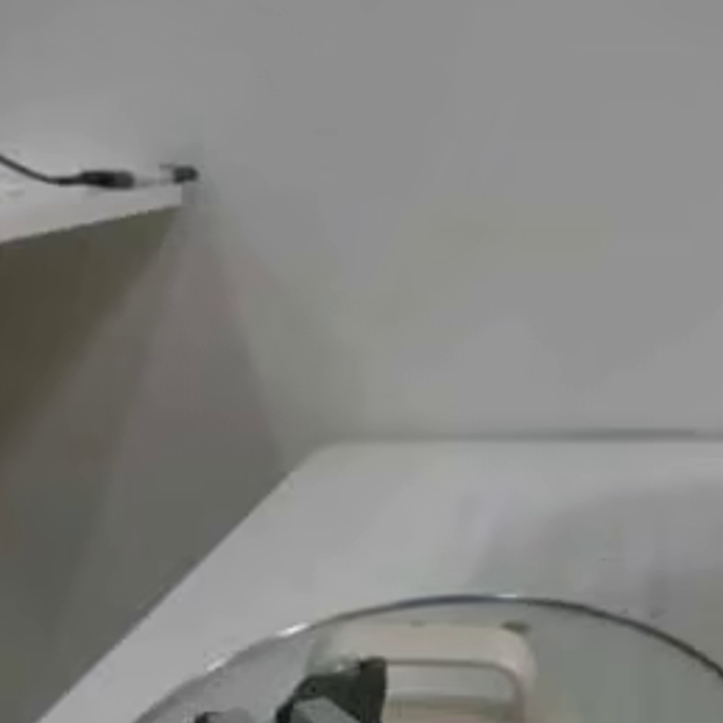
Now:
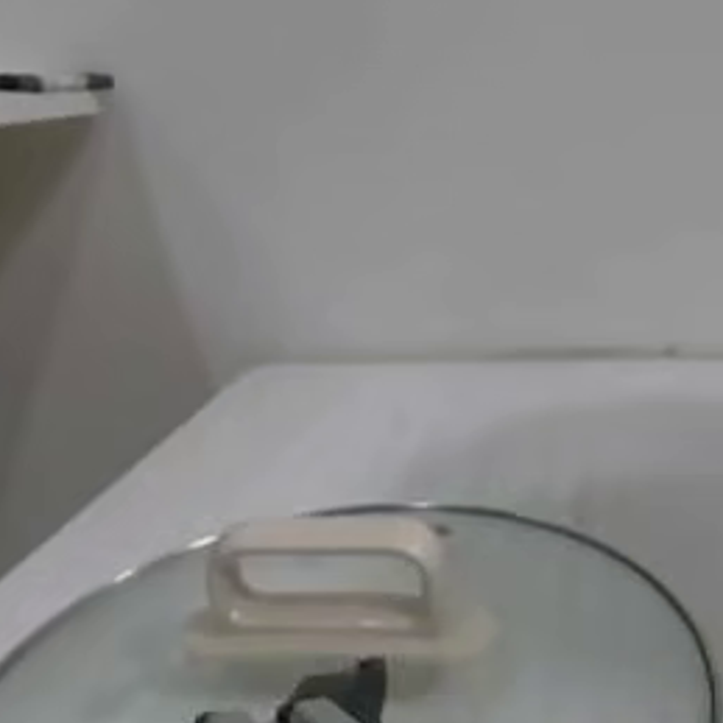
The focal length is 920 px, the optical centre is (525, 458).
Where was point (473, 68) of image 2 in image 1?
[543, 159]
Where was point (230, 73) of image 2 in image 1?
[309, 167]
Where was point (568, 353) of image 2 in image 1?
[634, 431]
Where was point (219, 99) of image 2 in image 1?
[298, 191]
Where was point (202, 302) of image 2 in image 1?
[278, 382]
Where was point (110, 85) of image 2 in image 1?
[194, 177]
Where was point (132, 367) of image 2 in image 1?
[210, 443]
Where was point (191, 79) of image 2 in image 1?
[272, 173]
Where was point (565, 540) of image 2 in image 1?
[643, 636]
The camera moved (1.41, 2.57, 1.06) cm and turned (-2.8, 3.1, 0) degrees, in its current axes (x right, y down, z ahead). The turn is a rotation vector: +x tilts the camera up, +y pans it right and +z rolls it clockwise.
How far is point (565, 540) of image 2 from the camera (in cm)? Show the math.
Match in image 1: (643, 636)
Lens distortion: small
Corrected for the turn = (643, 636) rotated by (2.8, -3.1, 0) degrees = (592, 589)
Shift in y = 589 − 540 = 49 px
Pixels from centre = 589 − 458 = 131 px
Depth = (focal length × move down − pixels from centre × move ahead) ÷ shift = (920 × 2.57 − 131 × 1.06) ÷ 49 = (2364.4 − 138.86) ÷ 49 = 2225.54 ÷ 49 = 45.4 cm
